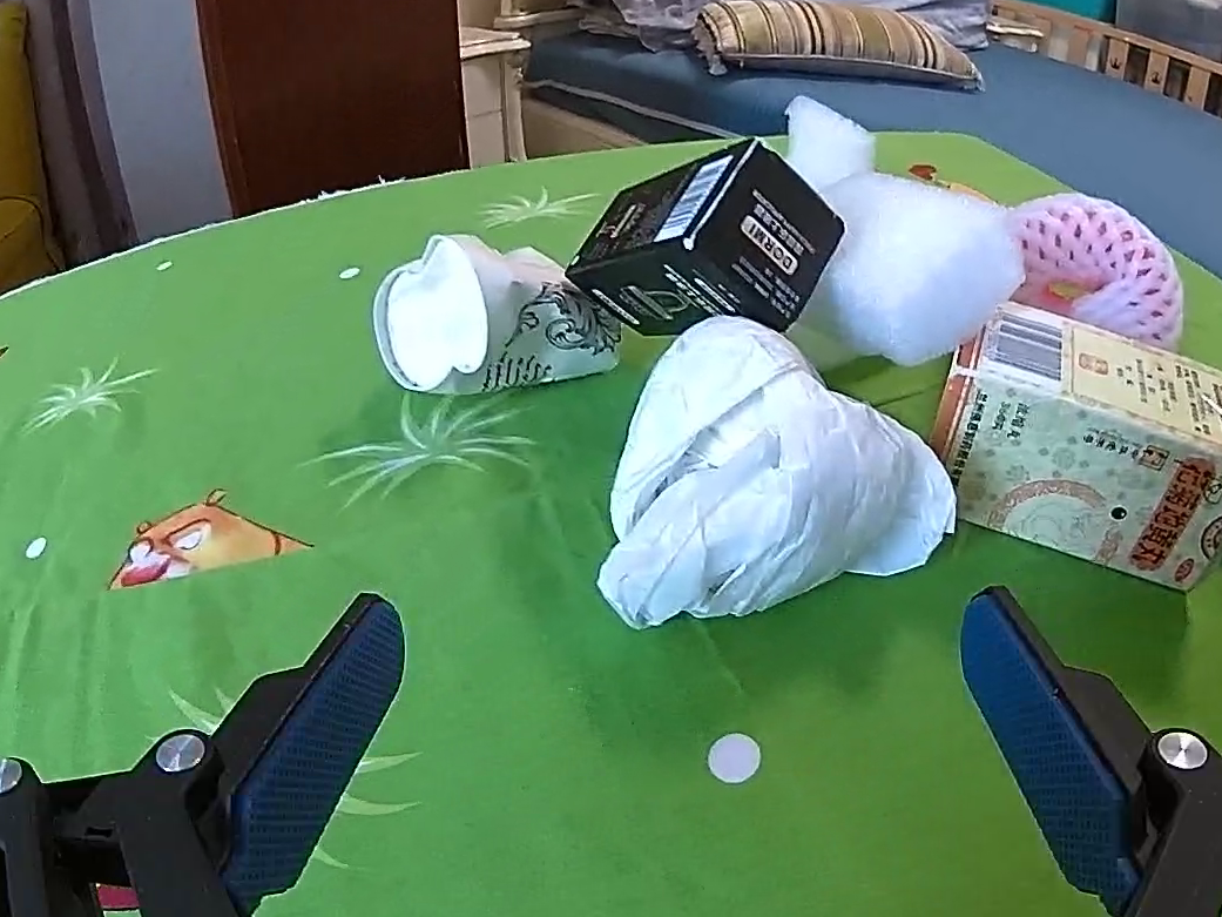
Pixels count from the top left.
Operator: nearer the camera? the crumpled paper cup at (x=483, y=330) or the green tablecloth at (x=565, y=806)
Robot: the green tablecloth
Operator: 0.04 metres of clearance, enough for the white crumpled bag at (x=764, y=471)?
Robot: no
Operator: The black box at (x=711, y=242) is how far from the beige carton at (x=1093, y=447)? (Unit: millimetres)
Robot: 116 millimetres
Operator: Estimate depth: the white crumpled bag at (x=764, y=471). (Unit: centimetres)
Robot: 15.1 centimetres
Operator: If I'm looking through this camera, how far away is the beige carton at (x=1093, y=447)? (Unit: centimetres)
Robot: 17.4 centimetres
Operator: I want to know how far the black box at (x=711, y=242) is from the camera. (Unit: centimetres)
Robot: 17.7 centimetres
